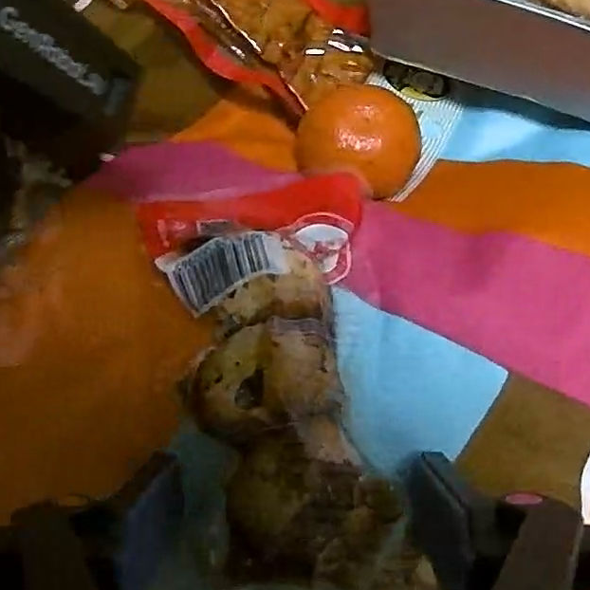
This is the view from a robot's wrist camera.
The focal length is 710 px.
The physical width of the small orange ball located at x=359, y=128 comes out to 36 mm.
